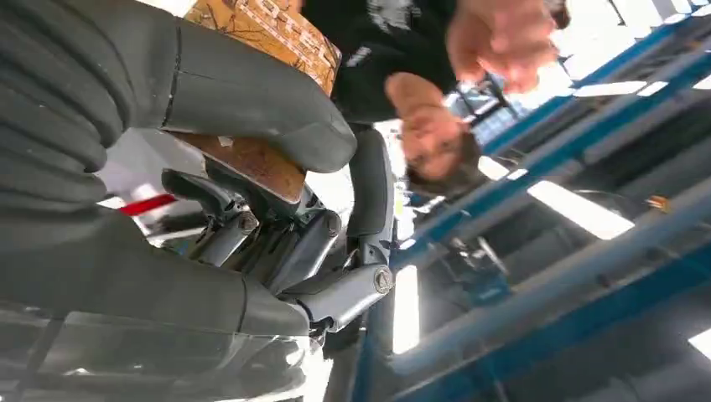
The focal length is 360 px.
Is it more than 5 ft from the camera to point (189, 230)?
no
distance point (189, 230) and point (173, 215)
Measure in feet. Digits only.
0.3
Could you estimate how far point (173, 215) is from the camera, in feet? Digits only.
4.2
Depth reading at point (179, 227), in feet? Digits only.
4.1
